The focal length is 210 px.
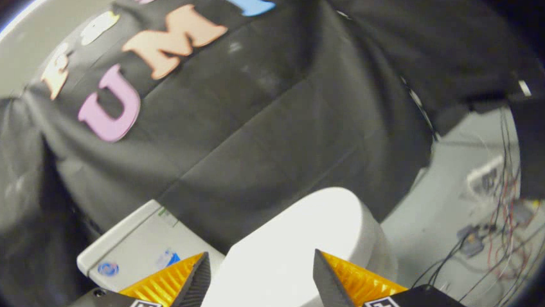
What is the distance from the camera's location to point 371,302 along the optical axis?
0.191 ft

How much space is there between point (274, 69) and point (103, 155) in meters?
0.830

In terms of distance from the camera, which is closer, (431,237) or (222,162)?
(431,237)

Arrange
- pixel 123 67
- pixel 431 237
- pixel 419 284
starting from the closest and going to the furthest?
pixel 419 284
pixel 431 237
pixel 123 67

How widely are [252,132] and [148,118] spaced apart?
1.388 feet

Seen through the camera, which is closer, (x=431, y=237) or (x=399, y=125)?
(x=431, y=237)

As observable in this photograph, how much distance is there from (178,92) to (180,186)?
0.416 m

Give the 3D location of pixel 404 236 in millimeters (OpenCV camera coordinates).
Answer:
(459, 310, 565)

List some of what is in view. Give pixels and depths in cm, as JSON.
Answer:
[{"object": "white tank", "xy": [139, 246], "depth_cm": 38.9}]

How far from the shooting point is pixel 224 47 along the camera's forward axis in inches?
28.94

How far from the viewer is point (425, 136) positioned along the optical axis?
81.9cm

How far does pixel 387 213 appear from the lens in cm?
72.8

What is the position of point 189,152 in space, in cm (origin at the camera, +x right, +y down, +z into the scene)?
(-30.8, -0.8, 74.6)

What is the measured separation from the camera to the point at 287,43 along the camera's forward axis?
77.8 centimetres

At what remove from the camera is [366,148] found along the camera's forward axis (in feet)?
2.572

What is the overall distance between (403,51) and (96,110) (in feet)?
4.954

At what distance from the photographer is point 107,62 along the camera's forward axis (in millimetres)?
640

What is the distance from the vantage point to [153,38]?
65.8 cm
